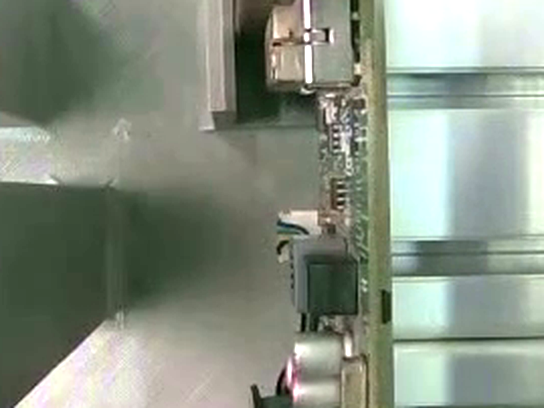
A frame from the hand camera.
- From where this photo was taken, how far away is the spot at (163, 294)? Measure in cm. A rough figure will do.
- 18 centimeters
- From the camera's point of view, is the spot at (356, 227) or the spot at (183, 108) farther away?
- the spot at (183, 108)
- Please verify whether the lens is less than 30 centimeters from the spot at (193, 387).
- yes
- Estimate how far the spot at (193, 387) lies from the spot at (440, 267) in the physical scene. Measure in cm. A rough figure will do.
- 6 centimeters
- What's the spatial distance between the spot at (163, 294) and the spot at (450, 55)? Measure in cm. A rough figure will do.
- 9 centimeters
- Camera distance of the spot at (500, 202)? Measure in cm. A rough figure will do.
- 19 centimeters
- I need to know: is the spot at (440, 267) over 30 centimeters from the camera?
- no
